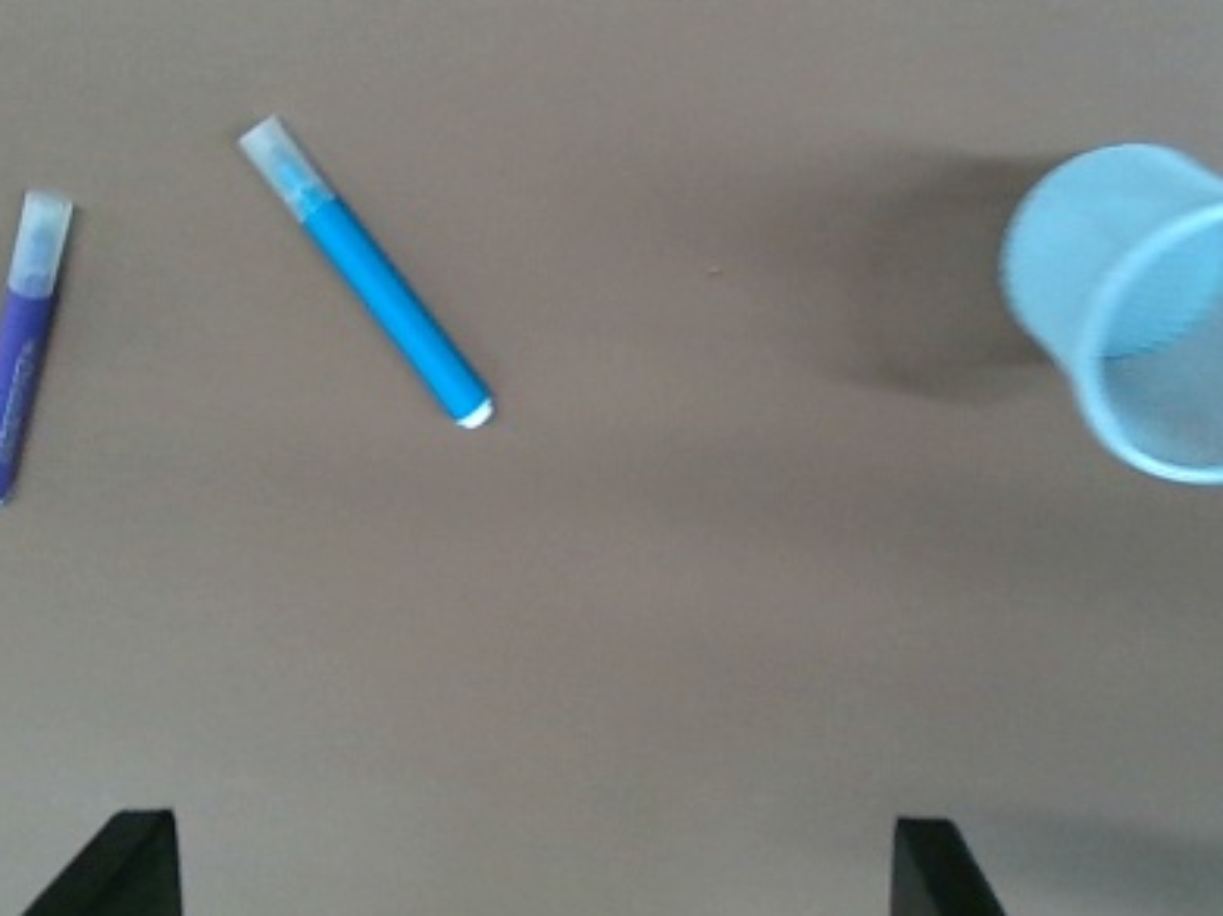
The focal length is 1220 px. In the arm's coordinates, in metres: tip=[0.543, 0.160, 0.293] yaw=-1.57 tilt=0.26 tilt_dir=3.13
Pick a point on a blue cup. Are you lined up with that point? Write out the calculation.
Blue cup: at (1208, 311)
Spot straight below the gripper: (594, 265)
Error right in the image ≈ 0.224 m
Error up in the image ≈ -0.015 m
Image right, in the arm's axes = (cos(yaw), sin(yaw)) = (cos(-1.57), sin(-1.57)) = (0.001, -1.000)
Image up, in the arm's axes = (-sin(yaw), cos(yaw)) = (1.000, 0.001)
Move = error right * image right + error up * image up = 0.224 * (0.001, -1.000) + (-0.015) * (1.000, 0.001) = (-0.015, -0.224) m
Goal = tip + move = (0.543, 0.160) + (-0.015, -0.224) = (0.528, -0.064) m
Length of the move = sqrt((-0.015)^2 + (-0.224)^2) = 0.225 m
Lined up (within 0.02 m)? 0.225 >= 0.02, so no
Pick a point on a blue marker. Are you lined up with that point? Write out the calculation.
Blue marker: at (270, 151)
Spot straight below the gripper: (594, 265)
Error right in the image ≈ -0.112 m
Error up in the image ≈ 0.043 m
Image right, in the arm's axes = (cos(yaw), sin(yaw)) = (cos(-1.57), sin(-1.57)) = (0.001, -1.000)
Image up, in the arm's axes = (-sin(yaw), cos(yaw)) = (1.000, 0.001)
Move = error right * image right + error up * image up = -0.112 * (0.001, -1.000) + 0.043 * (1.000, 0.001) = (0.043, 0.112) m
Goal = tip + move = (0.543, 0.160) + (0.043, 0.112) = (0.586, 0.272) m
Length of the move = sqrt(0.043^2 + 0.112^2) = 0.120 m
Lined up (within 0.02 m)? 0.120 >= 0.02, so no
